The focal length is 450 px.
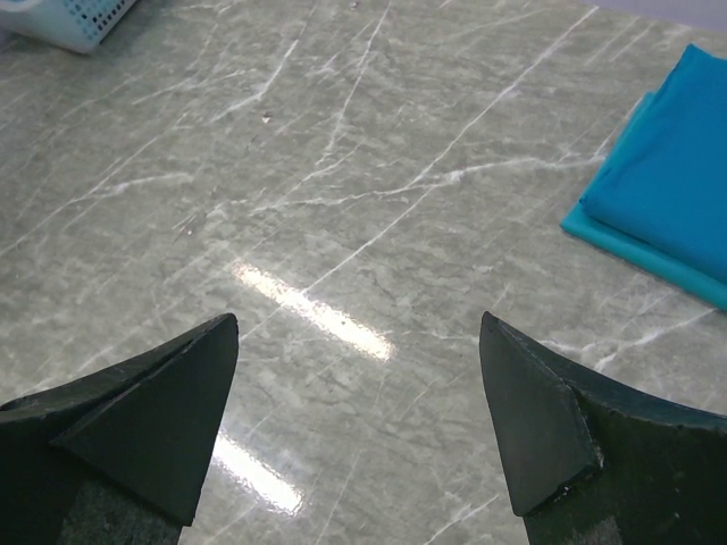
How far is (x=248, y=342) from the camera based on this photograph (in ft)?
1.358

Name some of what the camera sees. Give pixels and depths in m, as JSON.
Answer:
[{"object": "folded shirt", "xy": [669, 193], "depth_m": 0.354}]

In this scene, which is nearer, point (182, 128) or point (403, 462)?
point (403, 462)

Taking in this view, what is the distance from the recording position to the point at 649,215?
34.9 centimetres

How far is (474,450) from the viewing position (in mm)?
346

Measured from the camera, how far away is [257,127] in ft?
1.693

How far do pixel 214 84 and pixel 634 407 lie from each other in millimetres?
598

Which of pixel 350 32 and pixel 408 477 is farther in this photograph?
pixel 350 32

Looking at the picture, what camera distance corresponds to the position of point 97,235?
1.625 feet

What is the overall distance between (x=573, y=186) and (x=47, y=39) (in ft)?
2.382

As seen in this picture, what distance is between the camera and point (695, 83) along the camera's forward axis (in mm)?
392

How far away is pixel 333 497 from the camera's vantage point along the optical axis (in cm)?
35.0

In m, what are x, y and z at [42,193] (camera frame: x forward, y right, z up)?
(0.536, -0.400, 0.093)

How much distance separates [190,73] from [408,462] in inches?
21.02

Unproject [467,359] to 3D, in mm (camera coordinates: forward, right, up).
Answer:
(374, 80, -75)

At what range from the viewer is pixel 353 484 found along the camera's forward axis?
35.1cm

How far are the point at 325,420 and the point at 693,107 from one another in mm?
415

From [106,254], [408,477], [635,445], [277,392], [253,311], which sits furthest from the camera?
[106,254]
